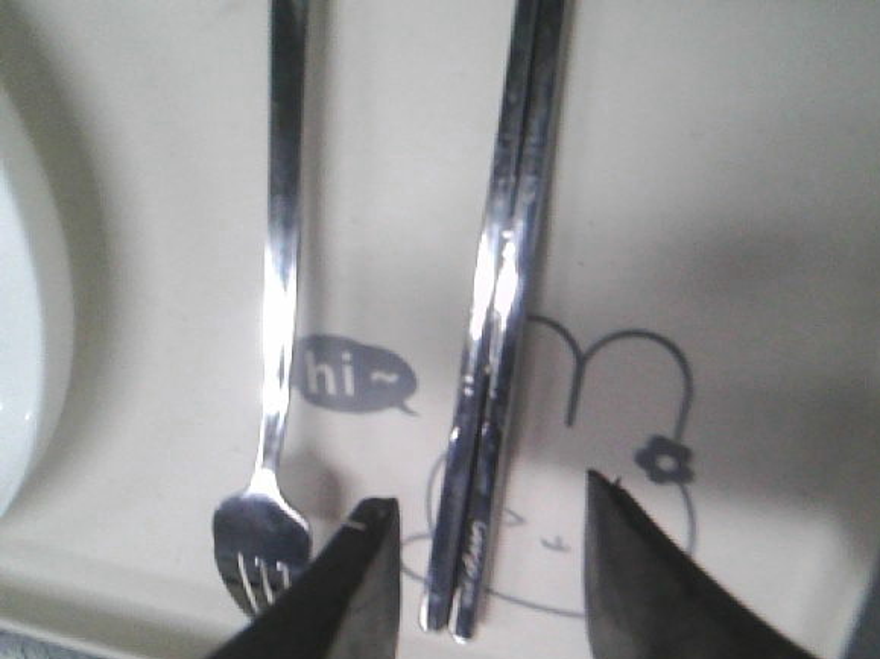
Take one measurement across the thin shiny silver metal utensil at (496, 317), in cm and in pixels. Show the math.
Actual size ≈ 1.1 cm
Opposite edges: (470, 313), (523, 322)
Size in pixels = √((523 - 470)² + (322 - 313)²) = 54 px
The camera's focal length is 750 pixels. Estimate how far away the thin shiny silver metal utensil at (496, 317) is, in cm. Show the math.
Distance = focal length × actual size / size in pixels = 750 × 1.1 / 54 = 15.3 cm
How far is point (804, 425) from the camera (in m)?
0.151
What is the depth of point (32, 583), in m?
0.207
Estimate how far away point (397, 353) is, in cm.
16.5
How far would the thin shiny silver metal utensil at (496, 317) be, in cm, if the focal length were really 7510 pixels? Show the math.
Distance = focal length × actual size / size in pixels = 7510 × 1.1 / 54 = 153.0 cm
